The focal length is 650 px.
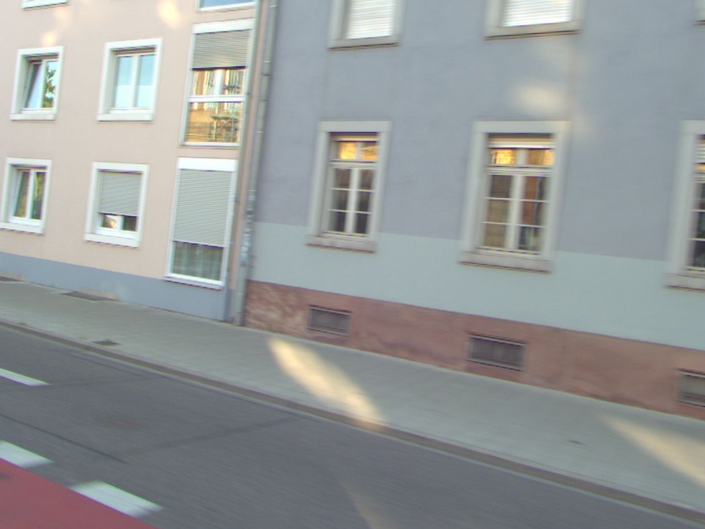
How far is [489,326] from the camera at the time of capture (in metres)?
10.0

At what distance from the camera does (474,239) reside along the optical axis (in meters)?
10.3

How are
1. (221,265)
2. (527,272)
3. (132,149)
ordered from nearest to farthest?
(527,272)
(221,265)
(132,149)

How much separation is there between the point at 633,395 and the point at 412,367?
10.2ft

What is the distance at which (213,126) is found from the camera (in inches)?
517

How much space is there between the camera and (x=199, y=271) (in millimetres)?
13238

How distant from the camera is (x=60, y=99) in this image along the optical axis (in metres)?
15.2

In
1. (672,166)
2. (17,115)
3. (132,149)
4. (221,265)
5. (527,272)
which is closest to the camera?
(672,166)

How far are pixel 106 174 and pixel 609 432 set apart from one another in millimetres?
11537

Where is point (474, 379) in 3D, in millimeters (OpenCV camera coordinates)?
(1795, 1632, 9754)

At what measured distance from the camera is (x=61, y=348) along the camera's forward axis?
8.83 metres

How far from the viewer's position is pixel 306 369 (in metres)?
9.11

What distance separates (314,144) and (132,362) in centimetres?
516

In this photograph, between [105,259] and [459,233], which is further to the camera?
[105,259]

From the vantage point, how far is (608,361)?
30.1 ft

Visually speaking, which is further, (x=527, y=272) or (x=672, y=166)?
(x=527, y=272)

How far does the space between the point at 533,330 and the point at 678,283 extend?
6.55 ft

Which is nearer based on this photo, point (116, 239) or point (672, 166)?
point (672, 166)

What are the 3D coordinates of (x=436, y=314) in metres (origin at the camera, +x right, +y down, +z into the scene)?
(1.32, 0.77, 10.44)

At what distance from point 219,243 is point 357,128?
3.58 m

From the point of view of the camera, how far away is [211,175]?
13.0 metres

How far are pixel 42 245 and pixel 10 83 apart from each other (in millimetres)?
4213

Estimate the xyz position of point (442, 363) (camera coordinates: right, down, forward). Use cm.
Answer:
(140, 150, 1035)
